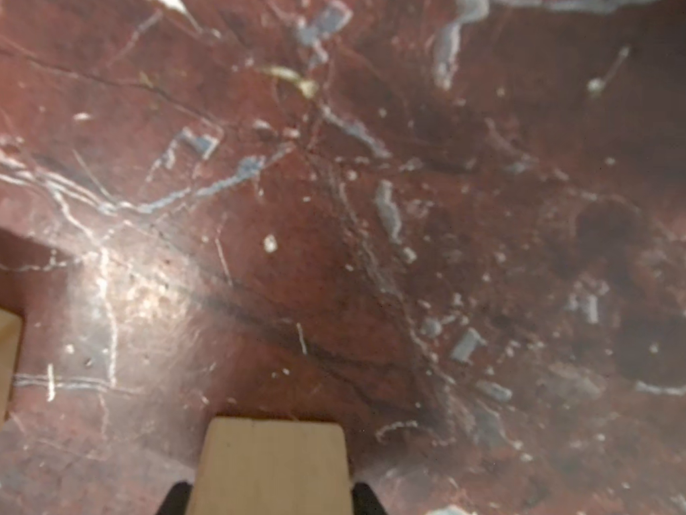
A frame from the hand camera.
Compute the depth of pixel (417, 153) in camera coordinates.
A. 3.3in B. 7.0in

A

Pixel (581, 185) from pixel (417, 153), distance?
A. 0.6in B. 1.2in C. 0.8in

B

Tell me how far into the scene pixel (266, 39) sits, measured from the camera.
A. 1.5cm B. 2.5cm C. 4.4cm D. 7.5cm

D

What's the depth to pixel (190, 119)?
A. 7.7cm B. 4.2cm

A

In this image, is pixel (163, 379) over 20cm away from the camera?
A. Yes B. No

B

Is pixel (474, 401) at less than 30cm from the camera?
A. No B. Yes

B

